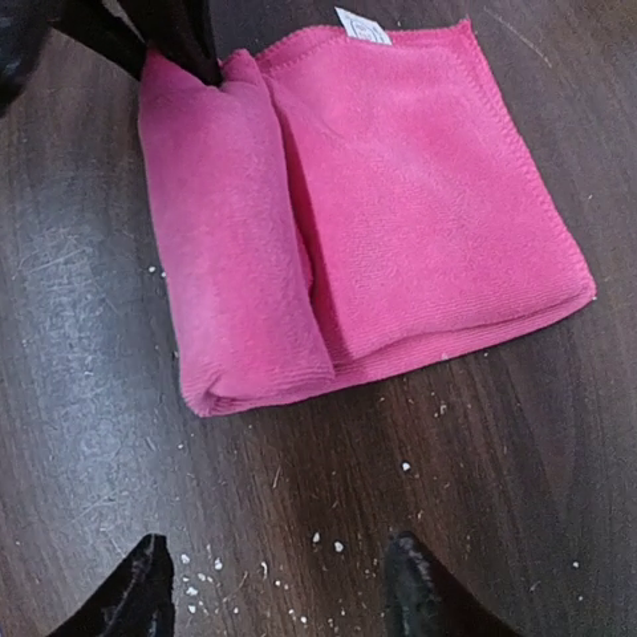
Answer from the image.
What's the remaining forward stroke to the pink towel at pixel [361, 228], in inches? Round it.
4in.
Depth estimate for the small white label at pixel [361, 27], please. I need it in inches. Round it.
7in.
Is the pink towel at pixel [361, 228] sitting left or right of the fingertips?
Right.
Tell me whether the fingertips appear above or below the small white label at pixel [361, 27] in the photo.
Below.
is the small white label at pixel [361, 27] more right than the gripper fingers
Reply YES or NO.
YES.
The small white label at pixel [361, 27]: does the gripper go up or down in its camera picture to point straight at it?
Up.
